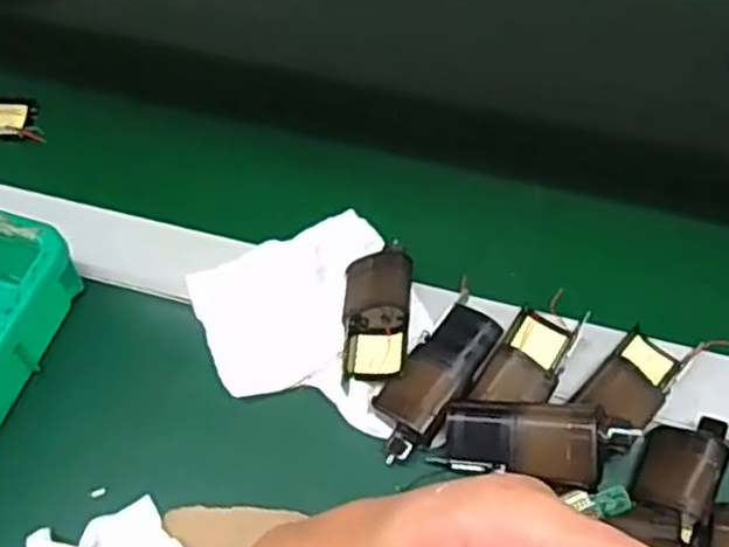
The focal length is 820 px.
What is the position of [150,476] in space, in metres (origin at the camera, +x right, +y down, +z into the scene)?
(-0.112, 0.106, 0.434)

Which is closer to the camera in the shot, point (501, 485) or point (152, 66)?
point (501, 485)

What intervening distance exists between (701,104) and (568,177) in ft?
0.500

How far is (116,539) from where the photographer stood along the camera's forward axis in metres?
0.403

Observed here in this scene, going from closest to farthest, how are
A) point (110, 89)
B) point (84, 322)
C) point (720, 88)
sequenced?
point (84, 322) < point (720, 88) < point (110, 89)

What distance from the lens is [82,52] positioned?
994mm

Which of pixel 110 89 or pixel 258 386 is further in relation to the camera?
pixel 110 89

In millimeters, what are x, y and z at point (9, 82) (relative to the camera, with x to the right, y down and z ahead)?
(-398, -215, 933)

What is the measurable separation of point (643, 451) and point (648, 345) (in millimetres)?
66

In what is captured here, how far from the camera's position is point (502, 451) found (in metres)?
0.402

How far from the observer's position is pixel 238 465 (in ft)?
1.427

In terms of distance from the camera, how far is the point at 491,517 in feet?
0.628

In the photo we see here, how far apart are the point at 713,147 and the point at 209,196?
0.671 m

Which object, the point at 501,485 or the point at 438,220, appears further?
the point at 438,220

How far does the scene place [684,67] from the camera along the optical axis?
0.825 meters

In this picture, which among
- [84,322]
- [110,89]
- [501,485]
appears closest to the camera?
[501,485]

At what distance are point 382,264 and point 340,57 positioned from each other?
782mm

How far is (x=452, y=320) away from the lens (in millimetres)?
451

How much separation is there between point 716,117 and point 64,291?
0.650 metres

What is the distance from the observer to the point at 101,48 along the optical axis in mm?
1010

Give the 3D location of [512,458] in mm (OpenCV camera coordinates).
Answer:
(72, 90, 399)

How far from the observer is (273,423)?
1.457 ft

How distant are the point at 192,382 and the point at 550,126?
574 millimetres
